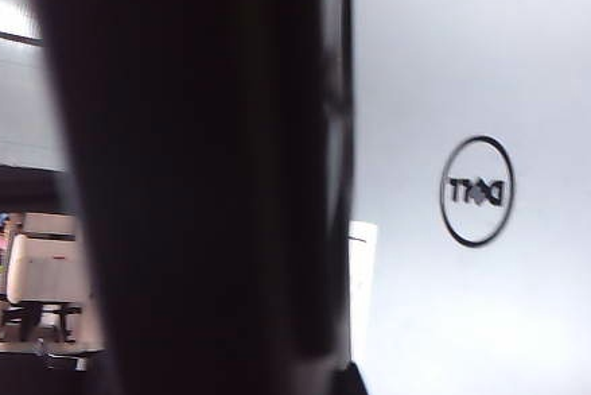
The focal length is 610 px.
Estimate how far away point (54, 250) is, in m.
4.506
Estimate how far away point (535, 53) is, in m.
0.203
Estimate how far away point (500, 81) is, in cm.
21.5
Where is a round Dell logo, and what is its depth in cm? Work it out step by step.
Location: (478, 182)
Opposite edges: (477, 136), (477, 246)
Span in pixels = 246 − 136 = 110 px
Physical span ≈ 3.9 cm
Distance = focal length × physical span / span in pixels = 610 × 3.9 / 110 = 21.6 cm
